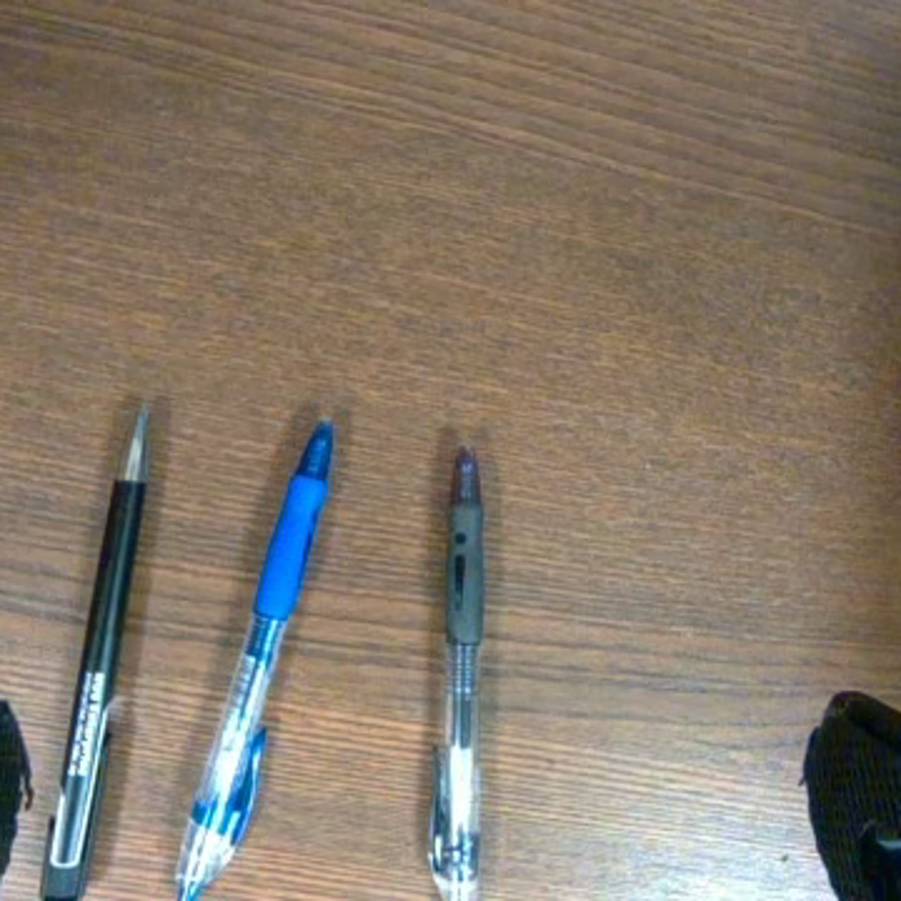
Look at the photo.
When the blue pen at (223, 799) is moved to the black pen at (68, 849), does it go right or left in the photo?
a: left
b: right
a
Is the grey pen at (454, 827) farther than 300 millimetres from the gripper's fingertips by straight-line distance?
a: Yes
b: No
b
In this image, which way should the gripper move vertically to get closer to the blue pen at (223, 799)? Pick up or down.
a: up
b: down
b
